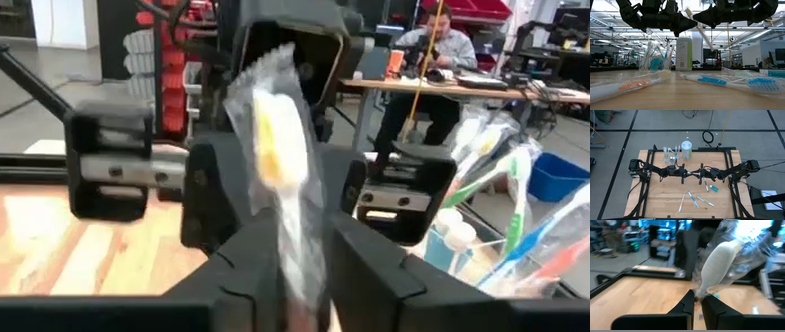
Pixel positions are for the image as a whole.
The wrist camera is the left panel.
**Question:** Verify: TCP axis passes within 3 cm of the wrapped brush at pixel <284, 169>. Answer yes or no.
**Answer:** yes

